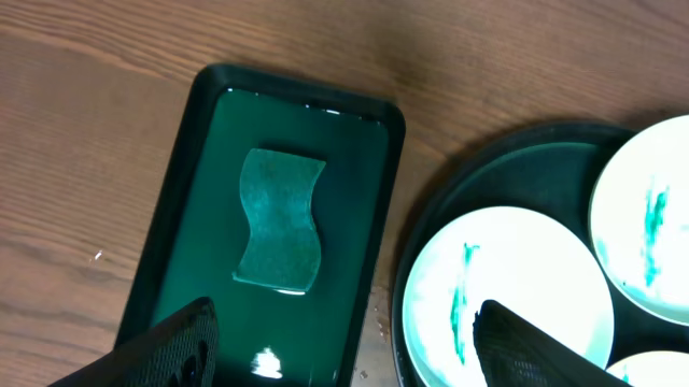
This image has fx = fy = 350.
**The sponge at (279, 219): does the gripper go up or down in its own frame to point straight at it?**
Down

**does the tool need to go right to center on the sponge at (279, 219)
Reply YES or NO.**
NO

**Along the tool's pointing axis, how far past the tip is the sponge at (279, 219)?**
Roughly 18.2 centimetres

